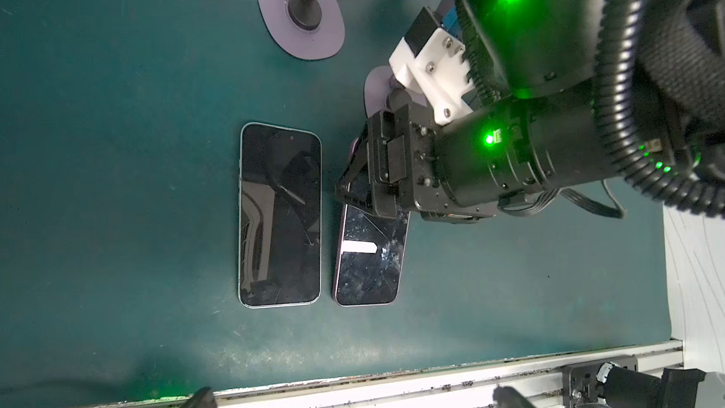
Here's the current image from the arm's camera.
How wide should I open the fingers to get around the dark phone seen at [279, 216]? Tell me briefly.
The dark phone seen at [279, 216]: about 7.1 cm.
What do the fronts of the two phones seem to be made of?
Shiny dark glass
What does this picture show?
A black robotic arm with glowing green lights reaches over two phones lying side by side on a dark green surface, with purple-grey discs nearby.
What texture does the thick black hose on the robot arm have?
Ridged, with rings along it
